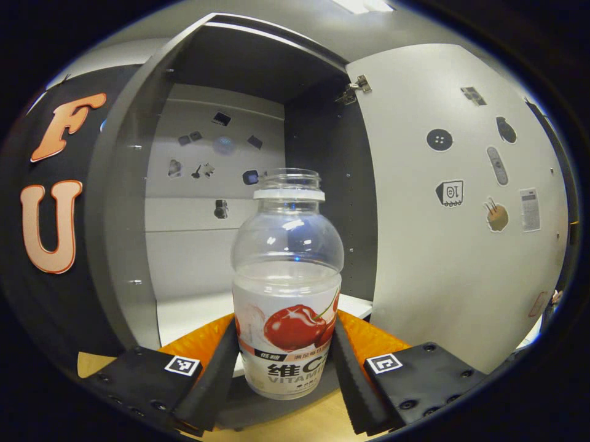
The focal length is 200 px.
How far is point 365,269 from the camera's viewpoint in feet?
1.095

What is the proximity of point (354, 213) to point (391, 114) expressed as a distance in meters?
0.224

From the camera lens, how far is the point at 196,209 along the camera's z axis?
0.381m

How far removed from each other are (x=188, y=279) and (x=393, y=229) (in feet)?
1.371

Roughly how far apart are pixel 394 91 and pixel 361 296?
44.9cm

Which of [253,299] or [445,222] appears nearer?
[253,299]

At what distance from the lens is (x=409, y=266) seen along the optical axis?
262 mm

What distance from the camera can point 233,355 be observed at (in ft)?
0.304

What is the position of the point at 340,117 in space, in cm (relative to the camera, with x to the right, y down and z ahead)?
(10.4, -25.9, 37.1)

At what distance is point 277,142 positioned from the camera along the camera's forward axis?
1.733 feet

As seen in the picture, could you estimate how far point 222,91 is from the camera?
42.7 cm

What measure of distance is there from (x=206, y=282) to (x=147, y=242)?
0.165 metres

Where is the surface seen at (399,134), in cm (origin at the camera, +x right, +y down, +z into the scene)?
(17.6, -16.4, 26.5)

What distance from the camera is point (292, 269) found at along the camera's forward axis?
91 millimetres

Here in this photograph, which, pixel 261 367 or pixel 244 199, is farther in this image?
pixel 244 199

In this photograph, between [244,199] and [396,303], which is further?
[244,199]

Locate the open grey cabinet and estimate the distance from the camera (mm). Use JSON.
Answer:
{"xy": [210, 245], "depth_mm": 395}

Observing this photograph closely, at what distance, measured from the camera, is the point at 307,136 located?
46.3cm
